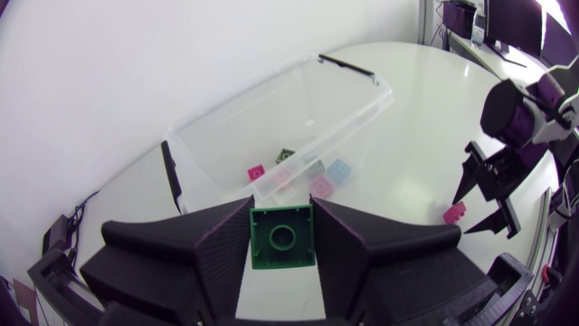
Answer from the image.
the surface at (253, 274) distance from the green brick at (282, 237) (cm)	23.5
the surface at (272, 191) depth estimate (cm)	17.5
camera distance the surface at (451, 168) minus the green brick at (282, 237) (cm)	20.7
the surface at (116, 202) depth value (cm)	43.3
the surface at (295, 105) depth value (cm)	37.8
